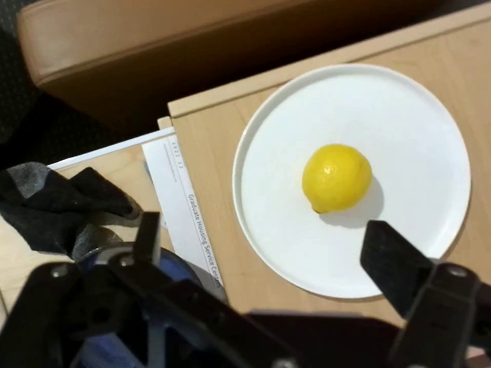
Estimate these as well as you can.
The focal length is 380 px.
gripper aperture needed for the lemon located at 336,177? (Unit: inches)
I'd estimate 2.7 inches.
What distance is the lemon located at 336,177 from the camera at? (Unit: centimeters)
It's about 37.3 centimeters away.
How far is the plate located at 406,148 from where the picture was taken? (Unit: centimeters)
Roughly 42.8 centimeters from the viewpoint.
